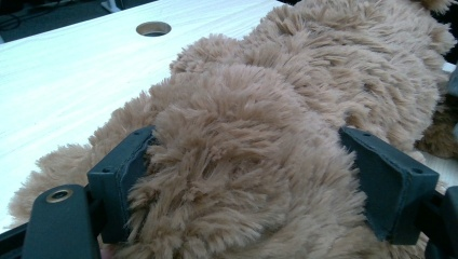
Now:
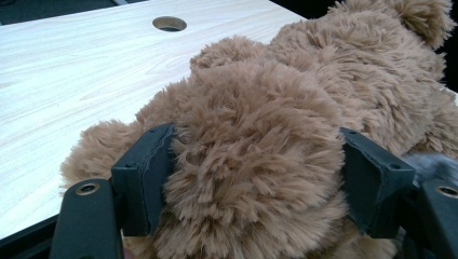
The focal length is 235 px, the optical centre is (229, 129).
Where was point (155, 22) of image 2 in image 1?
[138, 28]
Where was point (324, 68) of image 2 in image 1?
[294, 58]
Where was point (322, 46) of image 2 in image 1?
[292, 33]
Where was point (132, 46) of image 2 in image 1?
[115, 56]
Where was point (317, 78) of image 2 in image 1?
[283, 72]
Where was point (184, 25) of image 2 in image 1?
[169, 28]
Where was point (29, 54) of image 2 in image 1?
[12, 74]
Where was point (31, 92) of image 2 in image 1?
[12, 112]
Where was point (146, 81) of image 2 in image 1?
[128, 90]
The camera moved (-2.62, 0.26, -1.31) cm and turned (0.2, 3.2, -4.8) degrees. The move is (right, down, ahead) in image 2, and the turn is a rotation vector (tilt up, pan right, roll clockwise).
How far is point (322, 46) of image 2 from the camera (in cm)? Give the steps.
Same point in image 1: (292, 33)
Lens distortion: small
Without the rotation = (292, 33) rotated by (-0.2, -3.2, 4.8) degrees = (286, 40)
Parallax in x = 286 − 322 = -36 px
Pixels from centre = 286 − 229 = 57 px
Depth = (focal length × move right − pixels from centre × move ahead) / parallax = (235 × (-2.62) − 57 × (-1.31)) / (-36) = (-615.7 − (-74.67)) / (-36) = -541.03 / (-36) = 15.0 cm
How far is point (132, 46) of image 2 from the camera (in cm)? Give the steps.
Same point in image 1: (115, 56)
Lens distortion: small
Without the rotation = (115, 56) rotated by (-0.2, -3.2, 4.8) degrees = (105, 45)
Parallax in x = 105 − 132 = -27 px
Pixels from centre = 105 − 229 = -124 px
Depth = (focal length × move right − pixels from centre × move ahead) / parallax = (235 × (-2.62) − (-124) × (-1.31)) / (-27) = (-615.7 − 162.44) / (-27) = -778.14 / (-27) = 28.8 cm
